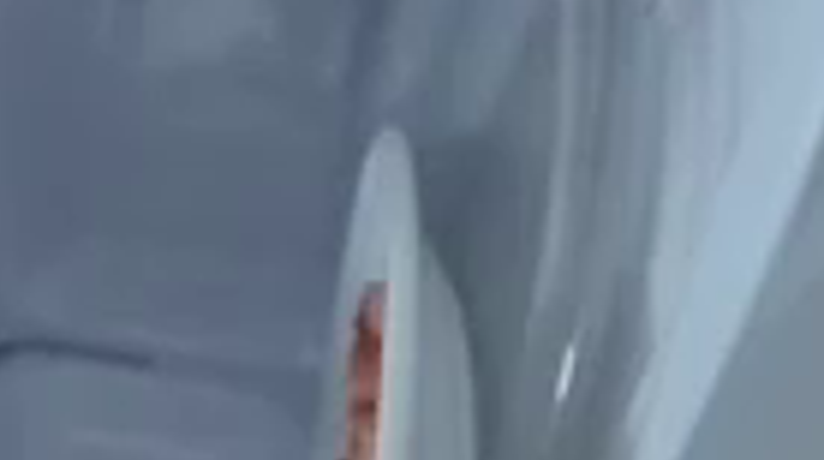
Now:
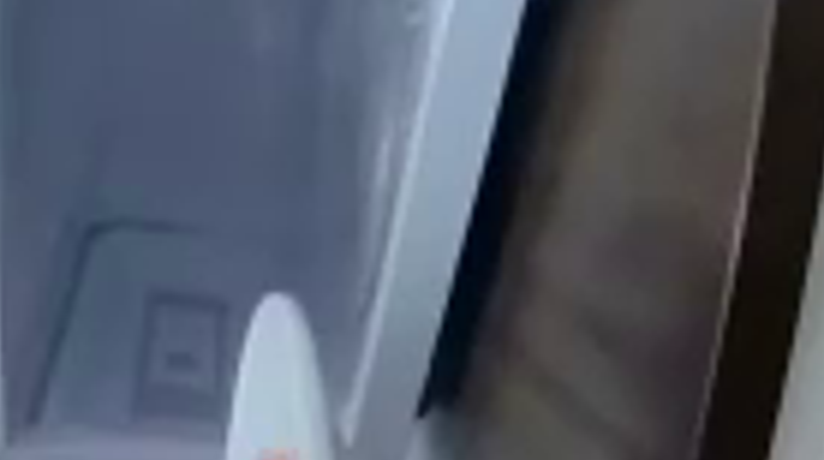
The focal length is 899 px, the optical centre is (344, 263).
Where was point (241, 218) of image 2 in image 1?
[234, 347]
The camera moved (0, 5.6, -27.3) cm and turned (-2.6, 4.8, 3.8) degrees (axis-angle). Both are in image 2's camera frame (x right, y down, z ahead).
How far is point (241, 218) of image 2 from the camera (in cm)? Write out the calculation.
In image 1: (234, 347)
Lens distortion: small
Without the rotation = (234, 347) rotated by (2.6, -4.8, -3.8) degrees = (162, 317)
Disparity in y = 317 − 218 = 99 px
Pixels from centre = 317 − 263 = 54 px
Depth = (focal length × move down − pixels from centre × move ahead) / disparity = (899 × 5.6 − 54 × (-27.3)) / 99 = (5034.4 − (-1474.2)) / 99 = 6508.6 / 99 = 65.7 cm
